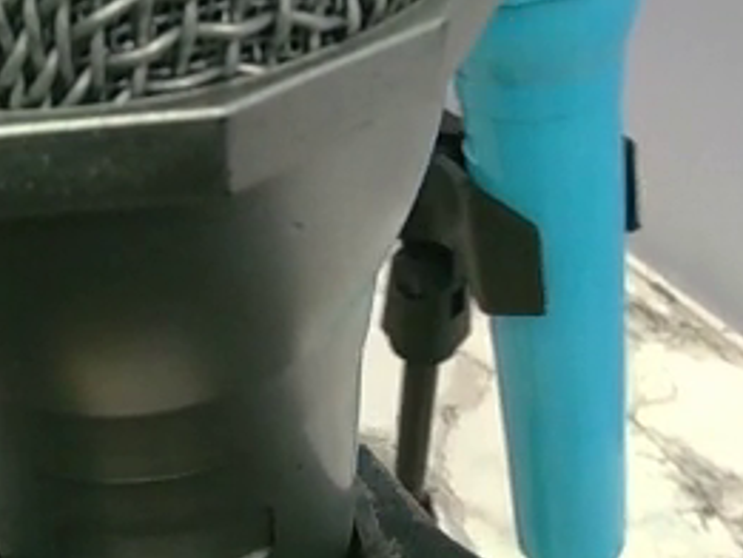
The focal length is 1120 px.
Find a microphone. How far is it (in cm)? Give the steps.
Position in the image: (542, 72)
Edge pixels: (471, 171), (628, 179)
Size in pixels = sqrt((628 - 471)^2 + (179 - 171)^2) = 157 px
True size: about 3.4 cm
Depth = focal length * true size / size in pixels = 1120 * 3.4 / 157 = 24.3 cm
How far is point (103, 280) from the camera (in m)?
0.075
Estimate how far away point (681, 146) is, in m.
0.611
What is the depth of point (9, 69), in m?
0.069
